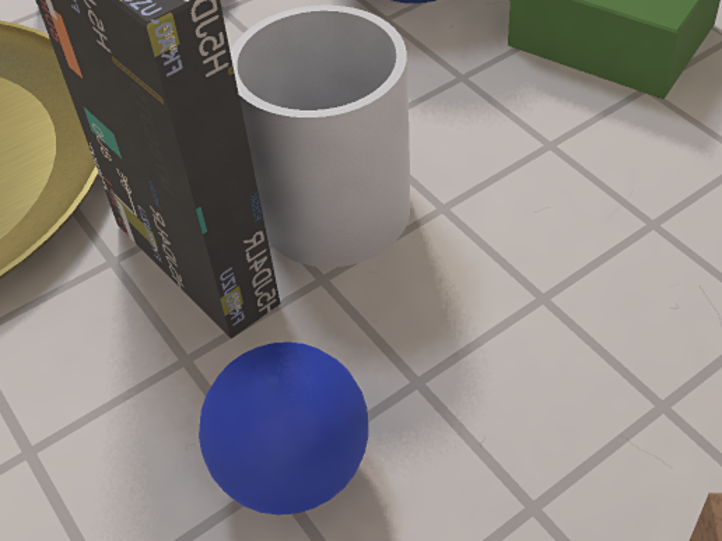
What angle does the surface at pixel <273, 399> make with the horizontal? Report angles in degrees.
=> 12
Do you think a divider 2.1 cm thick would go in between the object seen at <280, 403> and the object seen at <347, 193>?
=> Yes
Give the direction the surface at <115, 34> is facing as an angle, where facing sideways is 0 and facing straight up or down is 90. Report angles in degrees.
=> 0
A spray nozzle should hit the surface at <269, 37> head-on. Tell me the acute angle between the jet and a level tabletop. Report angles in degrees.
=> 0
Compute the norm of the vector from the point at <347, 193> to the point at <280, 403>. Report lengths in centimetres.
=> 7.3
